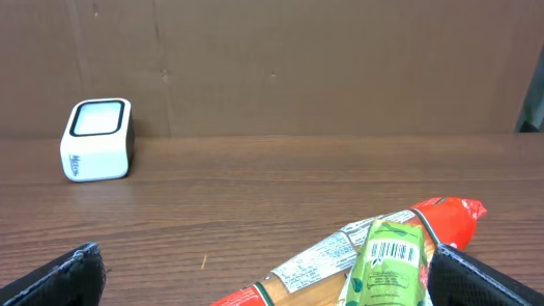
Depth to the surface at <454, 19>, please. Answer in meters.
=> Around 0.567 m
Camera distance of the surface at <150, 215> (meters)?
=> Around 0.422 m
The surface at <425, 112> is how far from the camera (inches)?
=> Around 25.2 in
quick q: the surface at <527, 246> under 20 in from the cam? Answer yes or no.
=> Yes
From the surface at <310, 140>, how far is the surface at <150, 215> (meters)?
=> Around 0.318 m
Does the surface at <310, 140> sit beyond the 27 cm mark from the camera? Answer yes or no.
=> Yes
